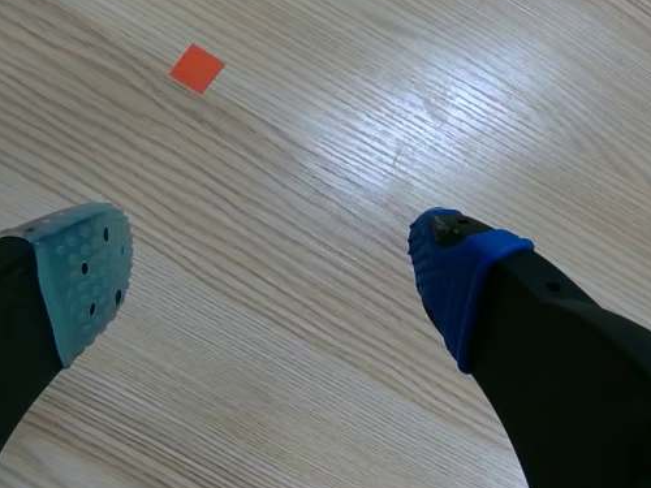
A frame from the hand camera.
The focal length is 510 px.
From the image, the width of the small orange-red square at (198, 68) is estimated at 0.019 m.
The camera is separated from the small orange-red square at (198, 68) by 0.254 m.
